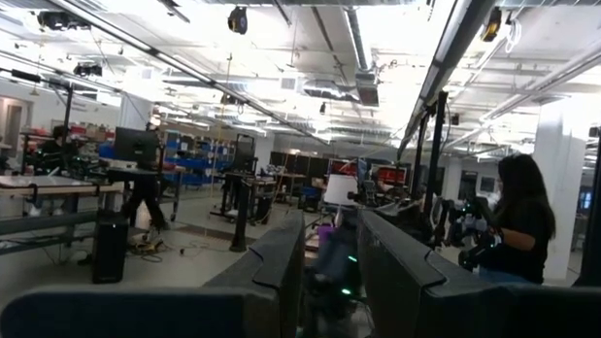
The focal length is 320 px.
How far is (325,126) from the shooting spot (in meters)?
5.887

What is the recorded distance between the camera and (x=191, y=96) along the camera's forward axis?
19.620ft

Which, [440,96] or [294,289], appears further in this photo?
[440,96]

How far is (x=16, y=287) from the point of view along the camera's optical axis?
2.732 meters

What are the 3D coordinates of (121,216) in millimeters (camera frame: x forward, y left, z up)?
(3460, 1965, -519)

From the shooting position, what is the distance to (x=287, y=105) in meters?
5.983

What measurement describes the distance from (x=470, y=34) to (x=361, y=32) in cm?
160.8

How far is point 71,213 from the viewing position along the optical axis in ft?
10.906

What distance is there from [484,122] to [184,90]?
5337 mm

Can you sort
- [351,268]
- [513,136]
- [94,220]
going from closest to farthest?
1. [351,268]
2. [94,220]
3. [513,136]

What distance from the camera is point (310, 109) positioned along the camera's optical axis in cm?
590.6

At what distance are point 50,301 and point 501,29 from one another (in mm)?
3866

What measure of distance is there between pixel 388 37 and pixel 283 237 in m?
3.907

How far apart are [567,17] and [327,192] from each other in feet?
8.902

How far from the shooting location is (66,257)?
3.460m

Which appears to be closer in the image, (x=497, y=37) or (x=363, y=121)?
(x=497, y=37)

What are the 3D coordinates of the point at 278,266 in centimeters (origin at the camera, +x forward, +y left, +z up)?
(6.6, 0.5, -2.1)

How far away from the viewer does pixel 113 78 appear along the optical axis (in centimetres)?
560.6

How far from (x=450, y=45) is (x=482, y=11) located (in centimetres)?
43.8

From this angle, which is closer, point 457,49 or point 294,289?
point 294,289

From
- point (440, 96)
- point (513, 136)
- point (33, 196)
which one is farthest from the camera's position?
point (513, 136)

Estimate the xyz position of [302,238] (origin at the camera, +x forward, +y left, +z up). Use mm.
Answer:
(87, -1, -19)

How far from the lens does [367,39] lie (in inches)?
142.22
